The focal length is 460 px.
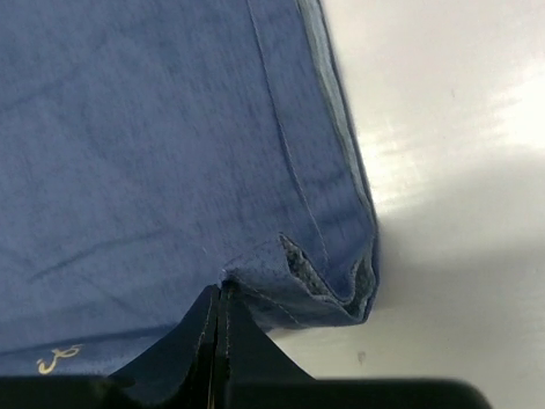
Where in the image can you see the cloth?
(75, 128)

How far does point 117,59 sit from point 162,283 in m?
0.113

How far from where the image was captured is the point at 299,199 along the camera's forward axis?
19.6cm

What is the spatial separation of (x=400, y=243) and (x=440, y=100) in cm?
5.3

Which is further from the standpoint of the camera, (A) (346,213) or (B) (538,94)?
(A) (346,213)

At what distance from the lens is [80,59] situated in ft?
0.771

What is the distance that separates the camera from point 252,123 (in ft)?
0.670

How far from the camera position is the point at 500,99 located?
159mm

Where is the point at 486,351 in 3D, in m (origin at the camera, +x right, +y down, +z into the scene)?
(0.075, 0.052, 0.162)

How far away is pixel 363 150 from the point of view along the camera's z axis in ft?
0.597

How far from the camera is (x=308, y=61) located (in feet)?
0.633

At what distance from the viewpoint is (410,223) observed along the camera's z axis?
17.3 cm

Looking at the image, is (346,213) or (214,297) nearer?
(214,297)

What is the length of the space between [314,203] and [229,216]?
4.0cm

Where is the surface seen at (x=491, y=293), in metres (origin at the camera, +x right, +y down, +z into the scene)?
(0.075, 0.031, 0.161)

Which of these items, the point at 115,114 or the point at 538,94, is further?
the point at 115,114

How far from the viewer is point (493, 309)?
6.32 inches

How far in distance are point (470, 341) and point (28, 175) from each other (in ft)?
0.772
